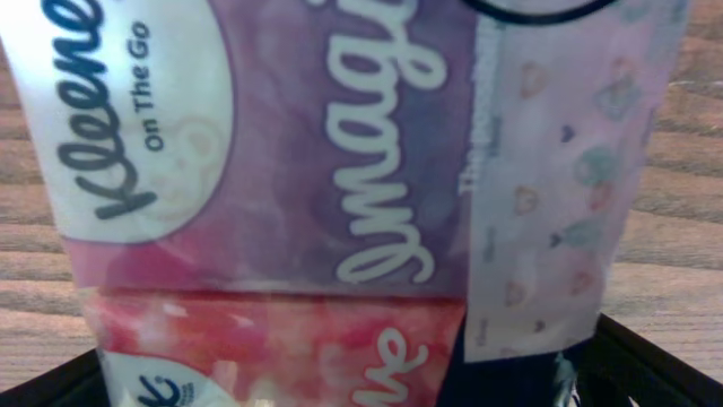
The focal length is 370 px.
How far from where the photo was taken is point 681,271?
11.3 cm

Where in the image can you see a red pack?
[282, 338]

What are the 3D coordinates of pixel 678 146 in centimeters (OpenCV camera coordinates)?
(8.6, -1.6, 9.9)

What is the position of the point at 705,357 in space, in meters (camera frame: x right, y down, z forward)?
(0.117, 0.053, 0.125)

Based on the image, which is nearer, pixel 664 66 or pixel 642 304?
pixel 664 66

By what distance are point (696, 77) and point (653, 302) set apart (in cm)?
6.9

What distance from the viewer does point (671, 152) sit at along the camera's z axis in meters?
0.100

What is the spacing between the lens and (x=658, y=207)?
0.345ft

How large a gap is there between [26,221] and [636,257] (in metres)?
0.181

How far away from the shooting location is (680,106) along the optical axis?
0.095 m

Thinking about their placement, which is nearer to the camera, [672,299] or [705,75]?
[705,75]

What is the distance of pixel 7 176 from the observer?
0.100m

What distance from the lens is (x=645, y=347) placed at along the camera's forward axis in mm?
74

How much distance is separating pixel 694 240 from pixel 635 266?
0.70 inches

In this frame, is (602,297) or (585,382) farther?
(602,297)

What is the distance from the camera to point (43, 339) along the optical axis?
0.119m

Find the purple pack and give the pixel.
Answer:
(282, 170)

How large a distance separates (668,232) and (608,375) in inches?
2.20

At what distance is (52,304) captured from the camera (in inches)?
4.50
